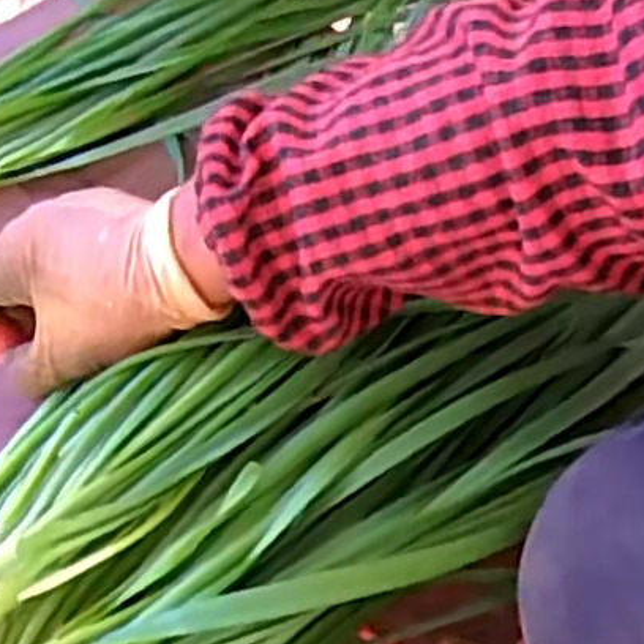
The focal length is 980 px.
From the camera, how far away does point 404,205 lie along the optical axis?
33.6 cm

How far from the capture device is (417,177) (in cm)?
33.3

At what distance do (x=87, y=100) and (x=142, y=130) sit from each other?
0.118ft

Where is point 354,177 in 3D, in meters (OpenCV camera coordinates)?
(0.011, -0.051, 0.338)

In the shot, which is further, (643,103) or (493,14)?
(493,14)

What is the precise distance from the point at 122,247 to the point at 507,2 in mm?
174

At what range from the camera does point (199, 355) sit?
1.285ft

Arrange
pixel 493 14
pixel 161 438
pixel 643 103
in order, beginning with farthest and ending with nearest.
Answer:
pixel 161 438 > pixel 493 14 > pixel 643 103

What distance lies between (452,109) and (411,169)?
0.02 metres

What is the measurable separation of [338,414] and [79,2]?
1.135 feet

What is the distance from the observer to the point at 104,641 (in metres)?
0.33

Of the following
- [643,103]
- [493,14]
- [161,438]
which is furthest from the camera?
[161,438]

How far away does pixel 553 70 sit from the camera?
1.005ft

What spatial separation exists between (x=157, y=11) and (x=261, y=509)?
321 millimetres

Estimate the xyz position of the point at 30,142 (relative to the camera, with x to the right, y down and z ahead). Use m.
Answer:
(-0.155, -0.095, 0.507)

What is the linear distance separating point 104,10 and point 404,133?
1.013 ft

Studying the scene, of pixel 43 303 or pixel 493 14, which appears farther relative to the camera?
pixel 43 303

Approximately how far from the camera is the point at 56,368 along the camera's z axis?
0.40 m

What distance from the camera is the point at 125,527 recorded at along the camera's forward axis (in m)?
0.35

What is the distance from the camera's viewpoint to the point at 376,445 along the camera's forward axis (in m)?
0.39

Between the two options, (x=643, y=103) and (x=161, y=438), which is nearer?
(x=643, y=103)

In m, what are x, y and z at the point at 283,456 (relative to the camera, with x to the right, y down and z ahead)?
(-0.015, 0.051, 0.380)

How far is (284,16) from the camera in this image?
0.57 metres
